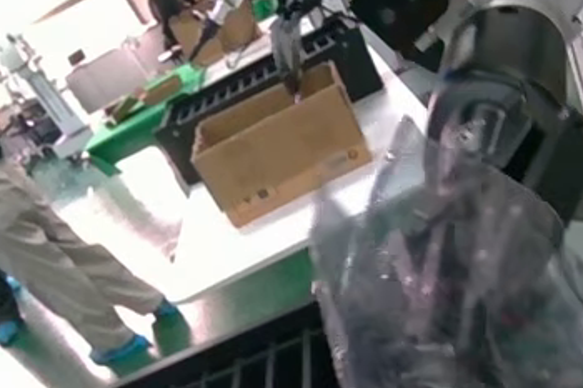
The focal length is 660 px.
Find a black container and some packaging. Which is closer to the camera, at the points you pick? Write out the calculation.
Black container: at (335, 44), depth ≈ 154.5 cm
Packaging: at (269, 149), depth ≈ 121.7 cm
Compare the depths: 121.7 < 154.5
Answer: packaging
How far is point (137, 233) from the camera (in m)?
3.87
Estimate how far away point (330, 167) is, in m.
1.26
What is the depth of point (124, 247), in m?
3.75
